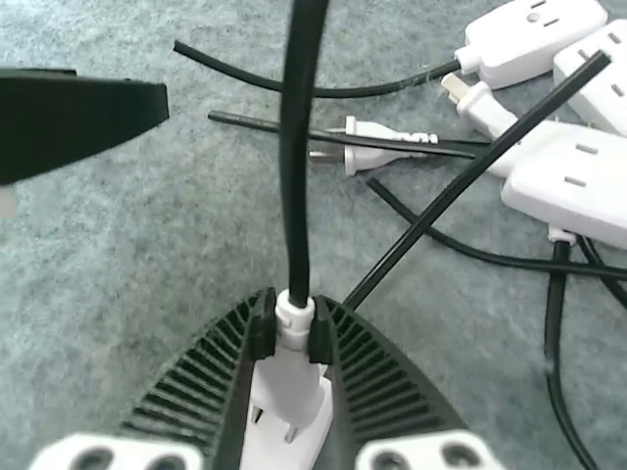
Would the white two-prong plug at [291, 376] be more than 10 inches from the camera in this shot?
no
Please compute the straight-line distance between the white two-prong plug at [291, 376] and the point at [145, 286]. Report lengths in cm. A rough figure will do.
Close to 9 centimeters.
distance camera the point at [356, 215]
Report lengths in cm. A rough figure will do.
Maybe 18 centimeters.
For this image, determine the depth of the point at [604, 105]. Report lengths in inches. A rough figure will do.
Around 7 inches.
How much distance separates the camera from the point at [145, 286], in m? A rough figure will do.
That's 0.18 meters.
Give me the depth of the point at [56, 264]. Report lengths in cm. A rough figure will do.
About 19 centimeters.
